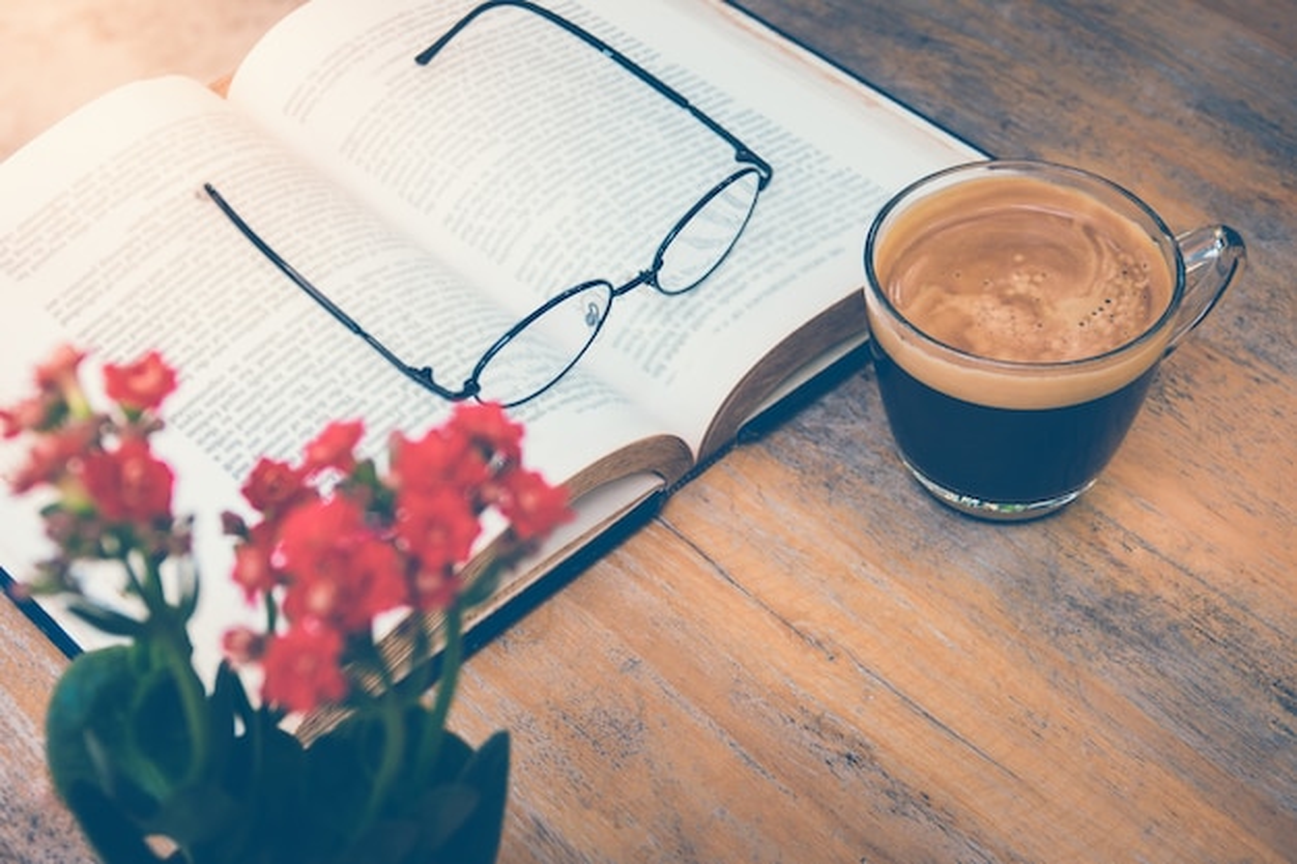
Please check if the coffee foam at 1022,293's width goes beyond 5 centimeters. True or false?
True.

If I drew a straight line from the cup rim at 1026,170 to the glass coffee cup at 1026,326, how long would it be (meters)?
Around 0.047 meters, point to point.

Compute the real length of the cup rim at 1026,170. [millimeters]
About 87 millimeters, I think.

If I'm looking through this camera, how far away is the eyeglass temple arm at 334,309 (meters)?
That's 0.582 meters.

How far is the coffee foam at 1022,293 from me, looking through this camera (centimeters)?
Depth: 54.2 centimeters.

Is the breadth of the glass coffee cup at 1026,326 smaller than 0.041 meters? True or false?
False.

